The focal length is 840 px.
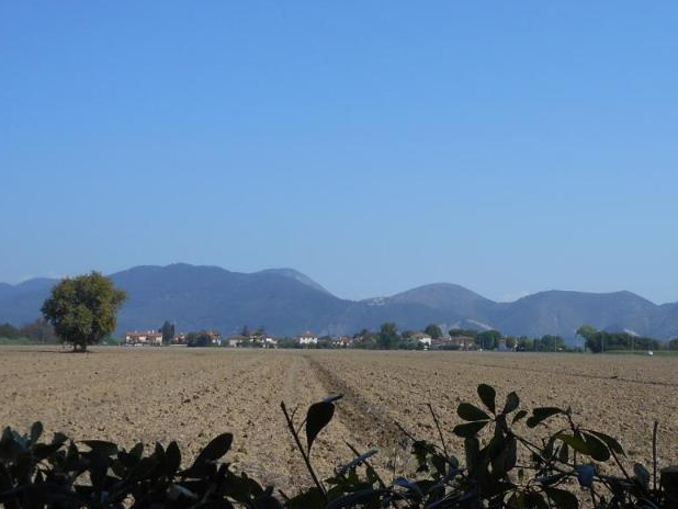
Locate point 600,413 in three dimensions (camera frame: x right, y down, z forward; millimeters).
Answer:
(9439, 5681, 29845)

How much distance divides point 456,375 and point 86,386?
25.2 metres

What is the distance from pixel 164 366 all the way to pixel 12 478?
212 feet

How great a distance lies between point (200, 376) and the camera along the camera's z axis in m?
51.6

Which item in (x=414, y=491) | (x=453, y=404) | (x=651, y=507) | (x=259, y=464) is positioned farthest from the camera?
(x=453, y=404)

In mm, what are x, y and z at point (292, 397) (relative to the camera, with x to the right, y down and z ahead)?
(-1910, 6131, 37448)

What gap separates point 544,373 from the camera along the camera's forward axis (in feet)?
218

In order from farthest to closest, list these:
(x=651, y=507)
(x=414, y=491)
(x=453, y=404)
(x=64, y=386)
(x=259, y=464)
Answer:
(x=64, y=386)
(x=453, y=404)
(x=259, y=464)
(x=414, y=491)
(x=651, y=507)

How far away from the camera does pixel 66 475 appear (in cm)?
172

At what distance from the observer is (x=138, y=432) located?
24161mm

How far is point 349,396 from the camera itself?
37674 mm

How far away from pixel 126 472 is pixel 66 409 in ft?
105

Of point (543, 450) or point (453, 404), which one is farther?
point (453, 404)

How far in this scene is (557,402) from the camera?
115 ft

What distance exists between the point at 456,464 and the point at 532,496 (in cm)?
17

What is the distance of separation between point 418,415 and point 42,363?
48526 millimetres

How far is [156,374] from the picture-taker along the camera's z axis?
5373 cm

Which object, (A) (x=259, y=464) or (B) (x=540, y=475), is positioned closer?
(B) (x=540, y=475)

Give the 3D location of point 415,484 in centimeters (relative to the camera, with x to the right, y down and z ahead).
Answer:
(15, 45, 168)

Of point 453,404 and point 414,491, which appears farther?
point 453,404

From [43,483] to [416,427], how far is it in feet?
76.3

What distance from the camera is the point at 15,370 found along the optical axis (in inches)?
2311

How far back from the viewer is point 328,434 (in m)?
23.3
